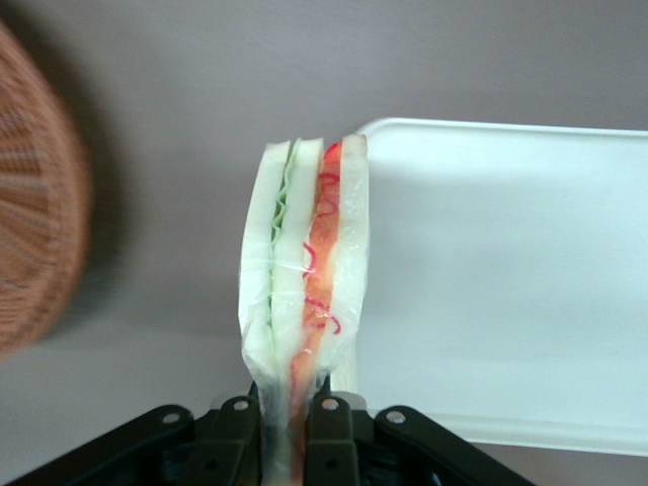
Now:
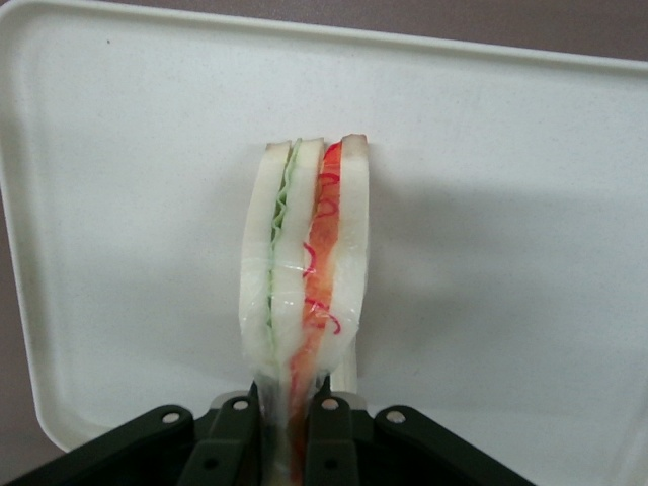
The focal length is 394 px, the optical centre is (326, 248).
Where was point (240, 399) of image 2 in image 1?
on the gripper
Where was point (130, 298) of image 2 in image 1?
[405, 311]
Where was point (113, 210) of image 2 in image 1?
[404, 250]
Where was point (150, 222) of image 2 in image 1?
[430, 257]
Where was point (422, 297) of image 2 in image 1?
[625, 298]
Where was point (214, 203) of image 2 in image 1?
[480, 241]
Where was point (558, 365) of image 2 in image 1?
out of view
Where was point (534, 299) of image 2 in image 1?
out of view
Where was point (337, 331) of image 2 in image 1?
moved
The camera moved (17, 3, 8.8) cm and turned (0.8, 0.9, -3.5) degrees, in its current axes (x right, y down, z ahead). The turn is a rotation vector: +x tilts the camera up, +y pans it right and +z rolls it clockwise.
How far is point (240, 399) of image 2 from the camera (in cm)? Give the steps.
In image 1: it moves with the camera, so can't triangulate
Estimated depth ≈ 11.9 cm
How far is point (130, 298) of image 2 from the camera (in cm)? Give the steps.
In image 1: (405, 311)
Lens distortion: small
With the camera's turn undone = (405, 311) rotated by (-0.8, -0.9, 3.5) degrees = (395, 321)
Disparity in x = 395 - 130 = 265 px
Pixels from centre = 395 - 326 = 69 px
Depth = (focal length · move right - pixels from centre · move ahead) / disparity = (394 · 17 - 69 · 8.8) / 265 = (6698 - 607.2) / 265 = 6090.8 / 265 = 23.0 cm
